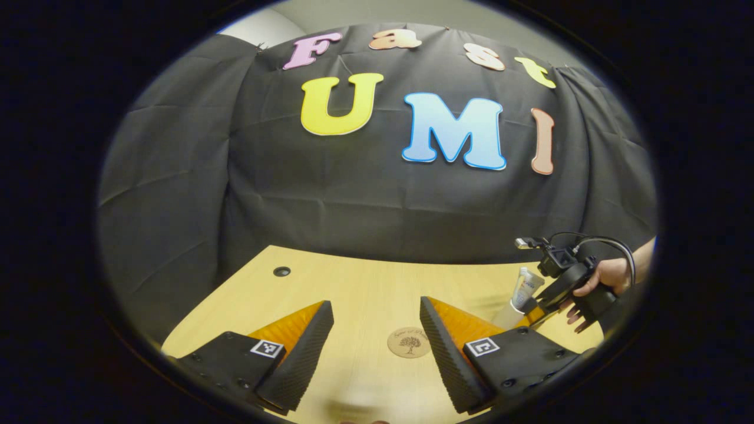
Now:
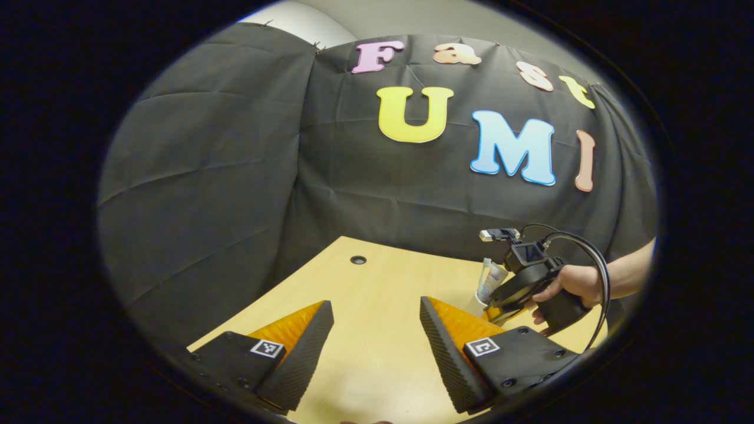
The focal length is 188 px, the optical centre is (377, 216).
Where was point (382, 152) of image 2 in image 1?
[306, 150]
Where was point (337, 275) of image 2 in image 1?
[258, 289]
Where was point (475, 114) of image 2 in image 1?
[407, 97]
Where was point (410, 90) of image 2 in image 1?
[336, 80]
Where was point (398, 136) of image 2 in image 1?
[320, 129]
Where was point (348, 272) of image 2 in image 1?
[270, 285]
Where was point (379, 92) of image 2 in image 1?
[304, 85]
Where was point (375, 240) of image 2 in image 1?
[305, 247]
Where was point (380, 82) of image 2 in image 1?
[308, 75]
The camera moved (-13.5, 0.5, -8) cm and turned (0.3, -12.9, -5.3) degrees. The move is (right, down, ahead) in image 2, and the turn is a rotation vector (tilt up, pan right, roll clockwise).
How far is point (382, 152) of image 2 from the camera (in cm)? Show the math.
In image 1: (306, 150)
Lens distortion: too large to triangulate
Estimated depth ≈ 83.7 cm
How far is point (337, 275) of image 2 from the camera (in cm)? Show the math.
In image 1: (258, 289)
Lens distortion: too large to triangulate
Estimated depth ≈ 58.5 cm
